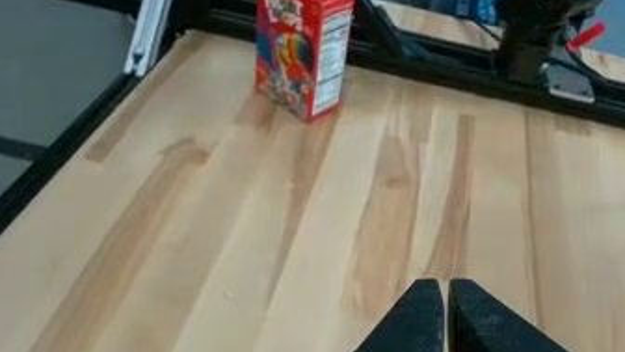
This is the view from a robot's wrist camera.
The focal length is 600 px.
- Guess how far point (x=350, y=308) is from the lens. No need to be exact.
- 41 cm
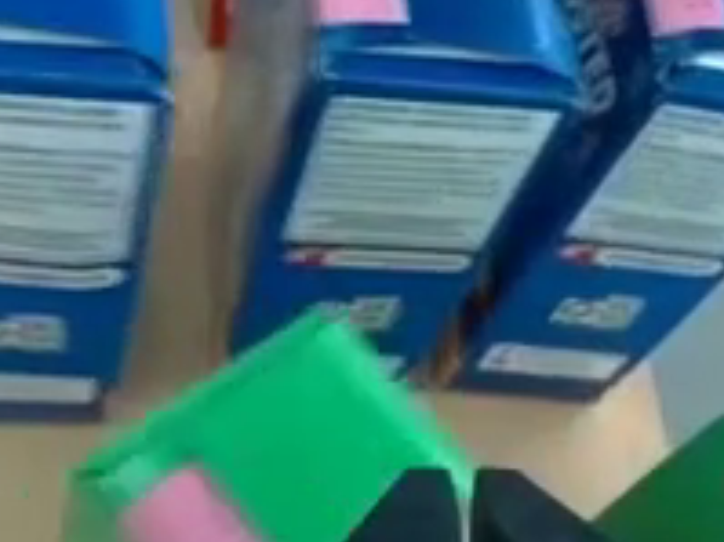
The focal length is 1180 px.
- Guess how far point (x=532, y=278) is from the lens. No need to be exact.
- 24 cm
